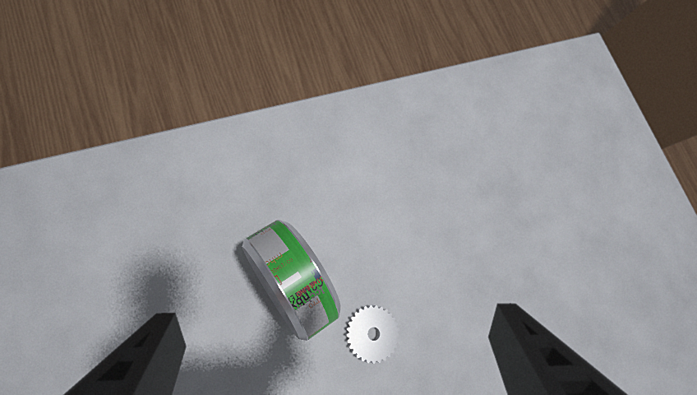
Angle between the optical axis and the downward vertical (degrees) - 20 degrees
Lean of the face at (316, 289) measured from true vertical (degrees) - 70 degrees
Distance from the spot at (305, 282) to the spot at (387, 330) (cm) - 11.4 centimeters
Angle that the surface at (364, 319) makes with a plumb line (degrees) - 90 degrees
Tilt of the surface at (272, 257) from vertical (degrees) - 66 degrees
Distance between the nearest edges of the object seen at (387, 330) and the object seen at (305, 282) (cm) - 2.5 centimeters
